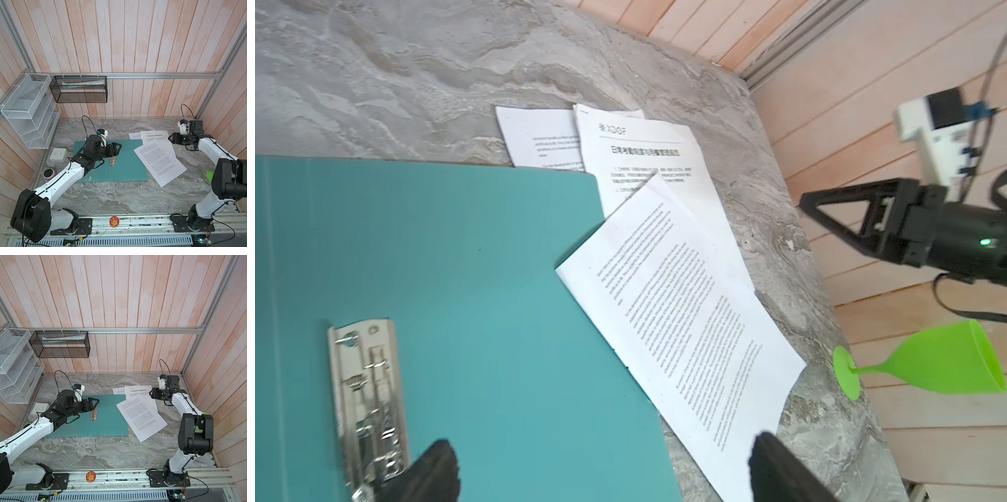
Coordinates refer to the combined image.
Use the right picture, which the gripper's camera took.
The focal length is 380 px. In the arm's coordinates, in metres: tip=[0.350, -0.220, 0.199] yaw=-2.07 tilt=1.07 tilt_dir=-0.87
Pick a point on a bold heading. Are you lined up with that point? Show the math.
Bold heading: at (646, 156)
Where the gripper would land if lowered vertically: (427, 458)
Error right in the picture ≈ 0.188 m
Error up in the picture ≈ 0.300 m
Picture right, in the arm's axes = (cos(yaw), sin(yaw)) = (cos(-2.07), sin(-2.07)) = (-0.479, -0.878)
Picture up, in the arm's axes = (-sin(yaw), cos(yaw)) = (0.878, -0.479)
Move = error right × picture right + error up × picture up = 0.188 × (-0.479, -0.878) + 0.300 × (0.878, -0.479) = (0.173, -0.309) m
New position = tip + move = (0.350, -0.220) + (0.173, -0.309) = (0.523, -0.529) m
Distance to move = √(0.173² + (-0.309)²) = 0.354 m
Lined up (within 0.02 m)? 0.354 ≥ 0.02, so no
